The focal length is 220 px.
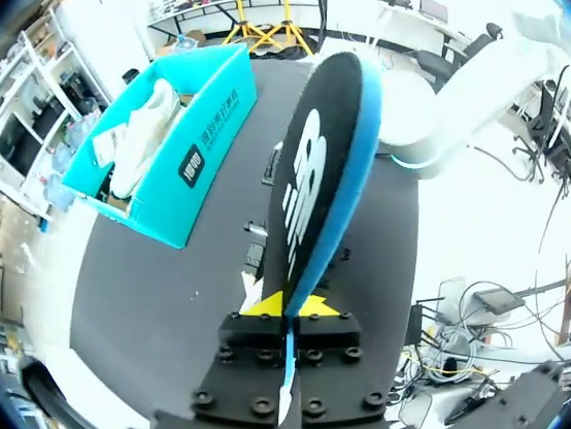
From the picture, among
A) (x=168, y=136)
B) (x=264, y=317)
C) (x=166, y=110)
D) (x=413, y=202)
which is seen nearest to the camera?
(x=264, y=317)

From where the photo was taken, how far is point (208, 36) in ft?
7.733

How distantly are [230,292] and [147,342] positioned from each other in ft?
0.662

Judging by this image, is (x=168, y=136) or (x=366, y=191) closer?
(x=168, y=136)

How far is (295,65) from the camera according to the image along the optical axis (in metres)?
0.555

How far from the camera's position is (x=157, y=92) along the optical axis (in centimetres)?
39.3

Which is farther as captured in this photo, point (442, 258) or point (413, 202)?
point (442, 258)

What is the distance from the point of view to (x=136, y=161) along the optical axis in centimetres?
36.1

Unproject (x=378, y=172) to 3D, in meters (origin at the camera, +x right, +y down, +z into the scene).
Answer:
(0.182, -0.082, 0.393)

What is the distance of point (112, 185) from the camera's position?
0.343 metres

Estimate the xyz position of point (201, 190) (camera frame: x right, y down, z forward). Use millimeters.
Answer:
(-151, -44, 368)

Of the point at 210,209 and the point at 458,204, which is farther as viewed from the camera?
the point at 458,204

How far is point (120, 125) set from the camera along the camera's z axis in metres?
0.378

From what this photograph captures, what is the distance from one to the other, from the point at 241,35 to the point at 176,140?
115.19 inches

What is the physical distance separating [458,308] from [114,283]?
114.8 cm

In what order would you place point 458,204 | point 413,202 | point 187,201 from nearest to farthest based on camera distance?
point 187,201, point 413,202, point 458,204

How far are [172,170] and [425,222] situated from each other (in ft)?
4.403

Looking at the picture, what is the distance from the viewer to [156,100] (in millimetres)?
405

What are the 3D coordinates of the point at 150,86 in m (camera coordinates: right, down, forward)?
(-0.362, -0.345, 0.424)

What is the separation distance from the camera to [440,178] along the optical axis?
49.59 inches

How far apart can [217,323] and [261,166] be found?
0.292m

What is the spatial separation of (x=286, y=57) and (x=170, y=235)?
2.322 m

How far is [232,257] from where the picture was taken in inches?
13.57
